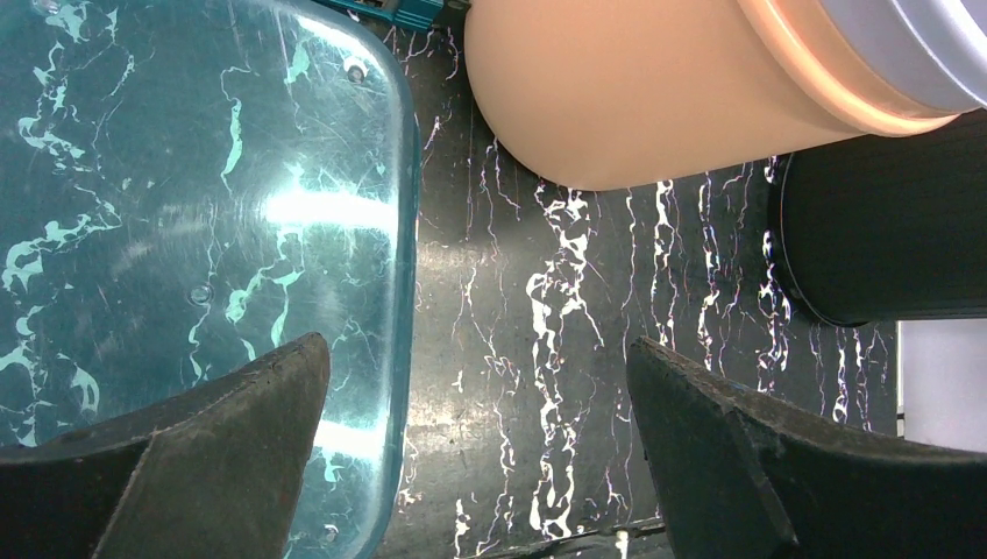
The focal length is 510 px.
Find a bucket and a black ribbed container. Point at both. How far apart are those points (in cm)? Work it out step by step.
Bucket: at (648, 92), depth ~ 24.6 cm
Black ribbed container: at (879, 200), depth ~ 45.9 cm
Offset in the image plane ~ 28.5 cm
Depth offset = 45.9 - 24.6 = 21.3 cm
Distance = sqrt(offset in the image plane**2 + depth offset**2) = sqrt(28.5**2 + 21.3**2) = 35.6 cm
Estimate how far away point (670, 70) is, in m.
0.227
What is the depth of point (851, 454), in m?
0.063
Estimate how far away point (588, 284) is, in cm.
42.7
